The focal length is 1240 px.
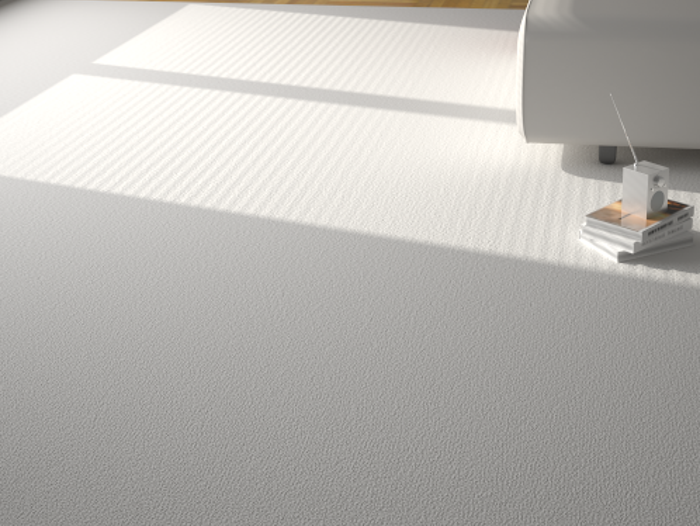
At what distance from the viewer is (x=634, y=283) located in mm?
3231

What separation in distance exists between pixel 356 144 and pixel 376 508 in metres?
2.21

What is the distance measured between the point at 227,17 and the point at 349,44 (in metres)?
0.92

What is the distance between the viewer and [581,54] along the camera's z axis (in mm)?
3891

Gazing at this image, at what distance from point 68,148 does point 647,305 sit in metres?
2.25

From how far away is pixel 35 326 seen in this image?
3.13 m

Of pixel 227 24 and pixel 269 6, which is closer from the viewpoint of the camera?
pixel 227 24

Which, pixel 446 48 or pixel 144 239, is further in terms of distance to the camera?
pixel 446 48

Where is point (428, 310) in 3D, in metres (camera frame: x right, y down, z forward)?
(0.20, 0.12, 3.13)

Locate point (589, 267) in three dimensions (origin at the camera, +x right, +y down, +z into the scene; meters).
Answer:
(0.65, 0.01, 3.33)

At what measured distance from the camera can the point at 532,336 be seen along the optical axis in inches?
117

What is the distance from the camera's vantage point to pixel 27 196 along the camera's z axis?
3997 mm

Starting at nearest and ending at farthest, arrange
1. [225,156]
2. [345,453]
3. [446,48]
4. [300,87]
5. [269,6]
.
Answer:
[345,453]
[225,156]
[300,87]
[446,48]
[269,6]

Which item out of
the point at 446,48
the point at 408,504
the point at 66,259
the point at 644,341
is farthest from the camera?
the point at 446,48

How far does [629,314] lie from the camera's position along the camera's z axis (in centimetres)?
307

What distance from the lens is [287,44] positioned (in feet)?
19.2

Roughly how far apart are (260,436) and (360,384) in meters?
0.29

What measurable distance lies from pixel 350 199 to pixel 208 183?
0.49 metres

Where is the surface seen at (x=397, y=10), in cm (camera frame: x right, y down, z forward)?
(25, -134, 650)

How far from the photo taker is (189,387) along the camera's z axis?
2.82 metres

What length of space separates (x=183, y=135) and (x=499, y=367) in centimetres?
207

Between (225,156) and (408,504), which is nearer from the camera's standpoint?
(408,504)

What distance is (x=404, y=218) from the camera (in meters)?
3.71
